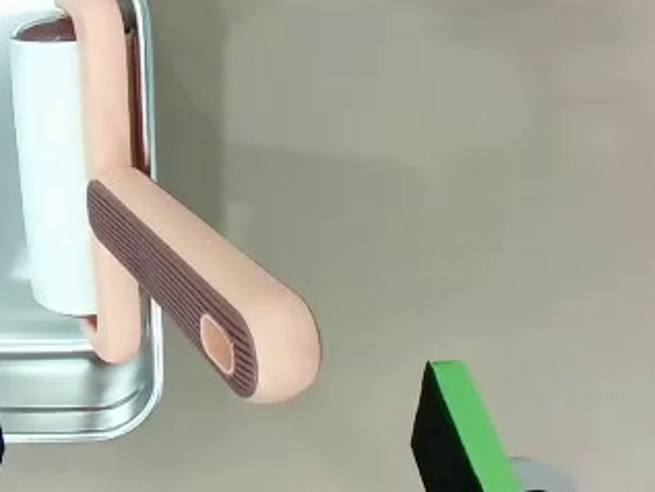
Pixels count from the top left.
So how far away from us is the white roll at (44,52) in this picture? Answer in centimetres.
Around 23.7 cm.
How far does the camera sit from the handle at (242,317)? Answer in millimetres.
I'd estimate 151 mm.
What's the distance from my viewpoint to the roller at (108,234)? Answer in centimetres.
Maybe 22.6 cm.
